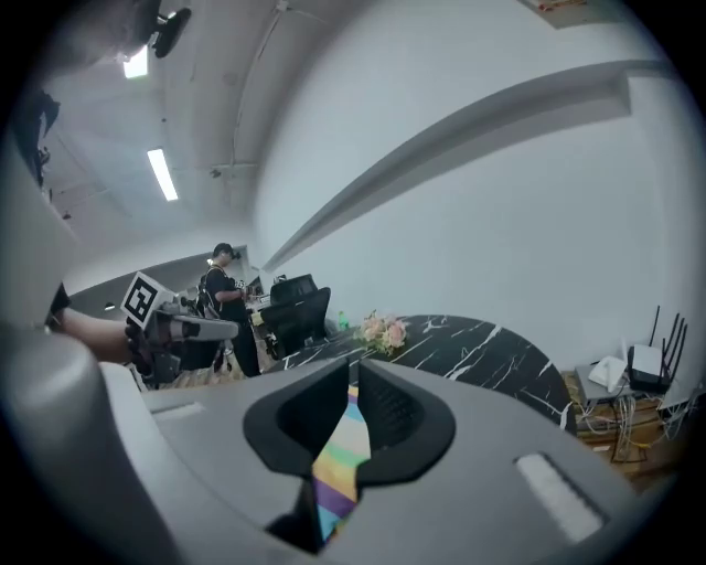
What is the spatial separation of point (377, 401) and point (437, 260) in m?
0.856

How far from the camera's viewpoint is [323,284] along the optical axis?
69.10 inches

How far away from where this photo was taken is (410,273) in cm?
95.5

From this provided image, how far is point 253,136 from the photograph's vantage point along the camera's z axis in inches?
66.32

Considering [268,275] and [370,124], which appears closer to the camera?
[370,124]

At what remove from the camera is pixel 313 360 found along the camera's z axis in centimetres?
53.5

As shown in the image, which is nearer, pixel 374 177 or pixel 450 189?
pixel 450 189

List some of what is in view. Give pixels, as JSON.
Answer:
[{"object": "person", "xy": [226, 292]}]

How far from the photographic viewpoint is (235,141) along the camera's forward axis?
1631 millimetres

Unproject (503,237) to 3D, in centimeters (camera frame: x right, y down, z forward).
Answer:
(62.2, -17.1, 56.5)

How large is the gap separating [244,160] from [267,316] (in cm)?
273.6

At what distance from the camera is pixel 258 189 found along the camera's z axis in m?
2.407

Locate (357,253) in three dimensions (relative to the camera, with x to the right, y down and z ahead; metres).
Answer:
(0.003, -0.188, 1.251)

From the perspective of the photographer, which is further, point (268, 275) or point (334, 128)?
point (268, 275)

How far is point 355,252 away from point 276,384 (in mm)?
1226

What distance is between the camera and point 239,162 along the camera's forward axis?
2.065 meters

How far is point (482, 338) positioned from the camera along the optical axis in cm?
38.1

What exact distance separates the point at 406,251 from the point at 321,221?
36.34 inches
